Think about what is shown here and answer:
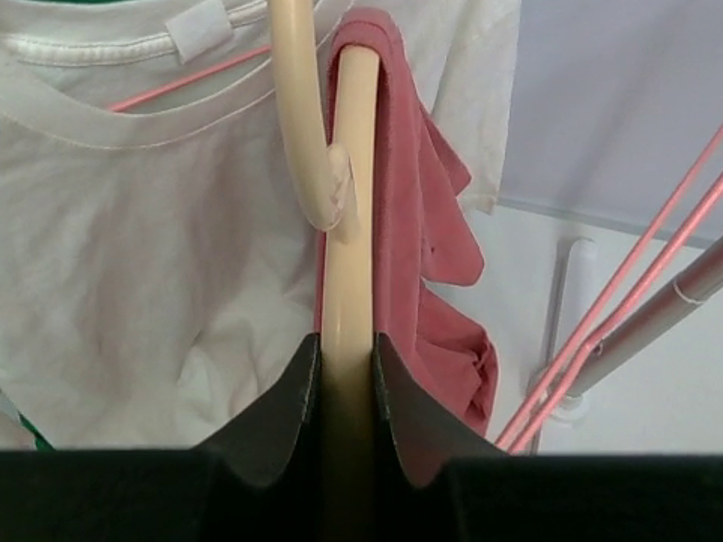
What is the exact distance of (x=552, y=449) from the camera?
542 mm

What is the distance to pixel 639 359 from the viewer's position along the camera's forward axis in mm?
617

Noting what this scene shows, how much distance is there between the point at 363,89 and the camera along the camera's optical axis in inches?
6.53

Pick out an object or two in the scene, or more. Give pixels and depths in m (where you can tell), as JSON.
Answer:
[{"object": "thin pink wire hanger", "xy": [194, 78]}, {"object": "dusty-pink cotton t-shirt", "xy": [429, 195]}, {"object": "cream-white t-shirt", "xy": [95, 255], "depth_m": 0.314}, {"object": "cream curved hanger", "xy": [350, 209]}]

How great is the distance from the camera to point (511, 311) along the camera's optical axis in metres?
0.635

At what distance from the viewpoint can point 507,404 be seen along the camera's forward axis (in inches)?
22.89

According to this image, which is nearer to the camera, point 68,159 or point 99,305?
point 68,159

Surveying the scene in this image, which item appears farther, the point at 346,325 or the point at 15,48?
the point at 15,48

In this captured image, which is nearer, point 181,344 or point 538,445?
point 181,344

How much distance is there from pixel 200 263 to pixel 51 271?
13.0 centimetres

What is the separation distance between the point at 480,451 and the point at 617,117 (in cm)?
58.3

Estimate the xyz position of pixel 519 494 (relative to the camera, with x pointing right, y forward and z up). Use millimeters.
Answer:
(9, 33, -13)

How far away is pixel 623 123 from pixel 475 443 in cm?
58.7

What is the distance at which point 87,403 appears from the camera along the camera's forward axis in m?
0.364

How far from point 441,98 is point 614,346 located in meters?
0.234

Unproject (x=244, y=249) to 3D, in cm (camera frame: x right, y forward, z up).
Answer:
(-8.8, 44.0, 1.6)

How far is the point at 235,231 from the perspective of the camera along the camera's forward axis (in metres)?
0.421

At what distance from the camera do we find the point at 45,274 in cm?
29.1
